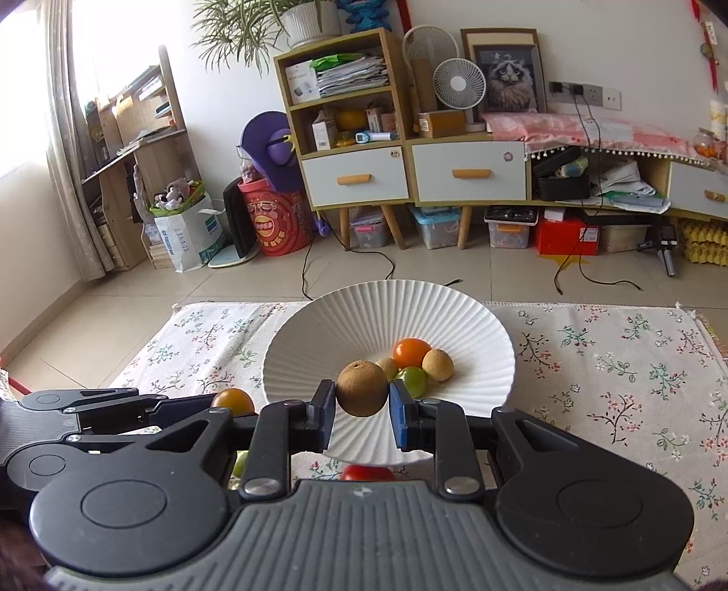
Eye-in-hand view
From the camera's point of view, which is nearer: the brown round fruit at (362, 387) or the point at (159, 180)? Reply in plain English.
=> The brown round fruit at (362, 387) is closest.
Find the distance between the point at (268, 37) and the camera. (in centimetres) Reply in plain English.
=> 96.4 centimeters.
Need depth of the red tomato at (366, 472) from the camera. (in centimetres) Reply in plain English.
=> Roughly 20.0 centimeters from the viewpoint.
